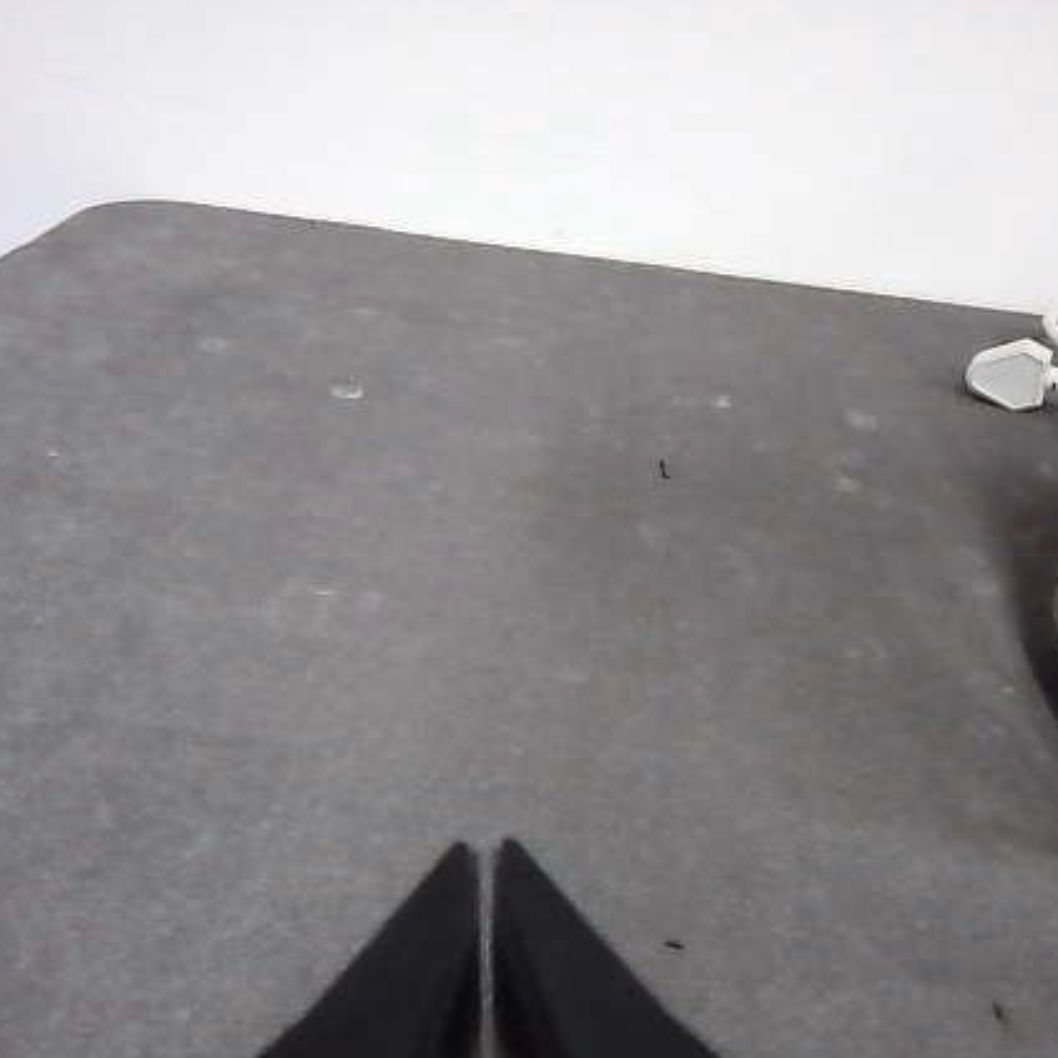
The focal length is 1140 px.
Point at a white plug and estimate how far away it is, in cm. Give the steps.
Position in the image: (1013, 371)
Endpoints: (1032, 339), (1044, 400)
Apparent size = sqrt((1044 - 1032)**2 + (400 - 339)**2) = 62 px
Real size ~ 3.1 cm
Distance from the camera = focal length * real size / apparent size = 1140 * 3.1 / 62 = 57.0 cm
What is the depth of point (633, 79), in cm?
67.0
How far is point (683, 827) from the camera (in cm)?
30.2
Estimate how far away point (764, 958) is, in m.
0.269
